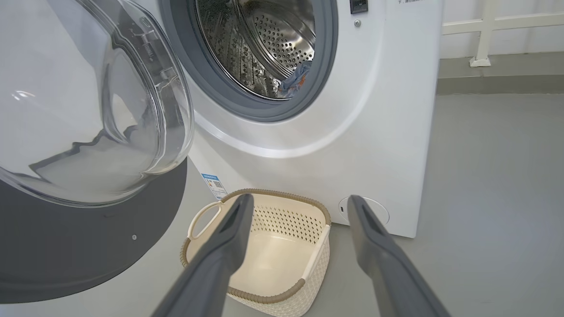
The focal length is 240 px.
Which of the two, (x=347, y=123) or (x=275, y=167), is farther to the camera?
(x=275, y=167)

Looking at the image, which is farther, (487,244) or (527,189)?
(527,189)

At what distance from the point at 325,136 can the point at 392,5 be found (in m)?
0.216

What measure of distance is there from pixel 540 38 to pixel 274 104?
1.058 meters

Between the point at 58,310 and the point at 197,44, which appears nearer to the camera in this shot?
the point at 197,44

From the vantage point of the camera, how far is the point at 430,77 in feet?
0.904

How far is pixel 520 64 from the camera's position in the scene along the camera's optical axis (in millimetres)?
811

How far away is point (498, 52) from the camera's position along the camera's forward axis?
0.859 metres

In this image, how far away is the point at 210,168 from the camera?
63.7 cm

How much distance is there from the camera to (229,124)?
516 millimetres

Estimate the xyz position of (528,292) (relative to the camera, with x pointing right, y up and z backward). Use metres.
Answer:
(0.398, -0.217, -0.344)

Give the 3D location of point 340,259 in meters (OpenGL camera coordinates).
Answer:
(0.121, -0.210, -0.485)

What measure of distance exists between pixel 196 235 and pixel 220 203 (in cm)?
8.5

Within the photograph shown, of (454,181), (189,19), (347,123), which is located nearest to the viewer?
(347,123)

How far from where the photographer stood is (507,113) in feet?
2.441

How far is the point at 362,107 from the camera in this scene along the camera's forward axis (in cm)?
34.1

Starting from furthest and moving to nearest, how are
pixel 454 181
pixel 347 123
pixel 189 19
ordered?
pixel 454 181 > pixel 189 19 > pixel 347 123

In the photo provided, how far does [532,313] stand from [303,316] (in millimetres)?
358

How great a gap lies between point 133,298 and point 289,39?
74.8cm

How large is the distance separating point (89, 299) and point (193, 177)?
0.445 metres

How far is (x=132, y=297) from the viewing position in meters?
0.558

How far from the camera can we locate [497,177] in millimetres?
544

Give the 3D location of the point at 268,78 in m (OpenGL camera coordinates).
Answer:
(-0.038, 0.222, -0.665)
